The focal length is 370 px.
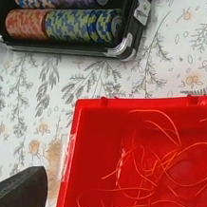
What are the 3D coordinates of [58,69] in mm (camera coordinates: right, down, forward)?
(-58, -44, 511)

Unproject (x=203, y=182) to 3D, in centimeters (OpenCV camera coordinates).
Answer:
(9.8, 7.7, 35.1)

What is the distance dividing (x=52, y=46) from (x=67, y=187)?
20.0 centimetres

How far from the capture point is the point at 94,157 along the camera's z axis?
0.377 metres

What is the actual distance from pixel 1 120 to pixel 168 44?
262mm

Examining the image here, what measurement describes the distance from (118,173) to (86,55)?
0.152 meters

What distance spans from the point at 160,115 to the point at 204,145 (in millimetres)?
67

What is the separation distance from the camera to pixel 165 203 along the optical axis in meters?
0.366

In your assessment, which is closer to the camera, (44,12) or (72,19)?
(72,19)

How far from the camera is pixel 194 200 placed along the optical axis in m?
0.351

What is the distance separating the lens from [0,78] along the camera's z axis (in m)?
0.572

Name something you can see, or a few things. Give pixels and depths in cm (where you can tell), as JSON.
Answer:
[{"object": "orange strand", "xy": [162, 172]}, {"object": "open red box", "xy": [76, 177], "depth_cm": 35.4}]

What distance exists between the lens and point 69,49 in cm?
46.1

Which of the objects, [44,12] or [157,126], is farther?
[44,12]

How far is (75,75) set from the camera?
0.490 metres

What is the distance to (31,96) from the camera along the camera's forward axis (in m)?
0.524

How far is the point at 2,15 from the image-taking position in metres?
0.543
